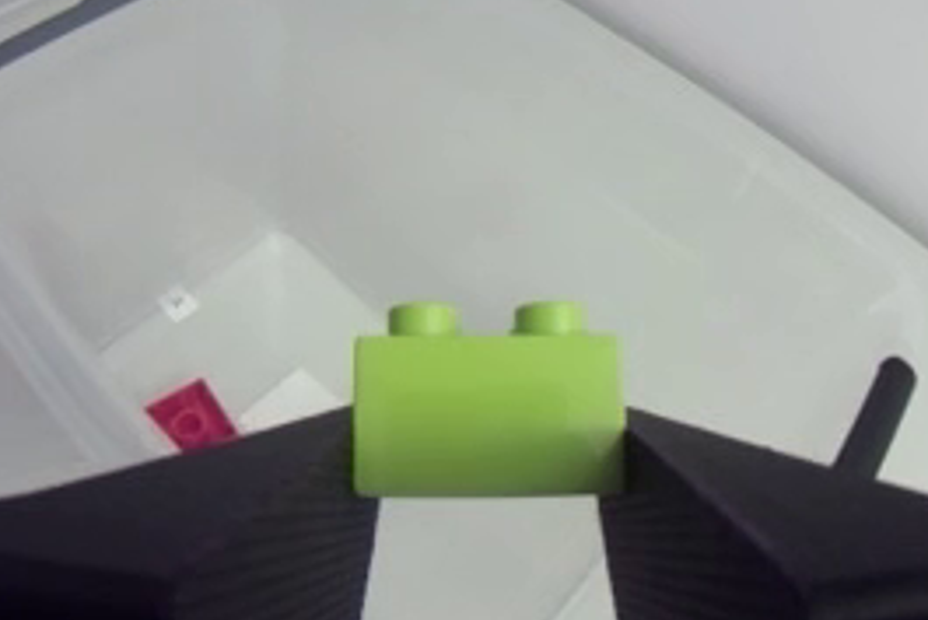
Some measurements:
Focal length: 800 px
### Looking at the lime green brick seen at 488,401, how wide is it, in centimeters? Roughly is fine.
~2 cm.

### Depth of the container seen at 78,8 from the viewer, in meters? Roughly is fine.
~0.24 m.

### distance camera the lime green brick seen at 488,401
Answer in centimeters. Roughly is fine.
~9 cm.

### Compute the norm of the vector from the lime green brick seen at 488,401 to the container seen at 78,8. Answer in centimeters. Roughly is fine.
~23 cm.

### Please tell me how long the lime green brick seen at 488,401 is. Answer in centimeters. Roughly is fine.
~3 cm.

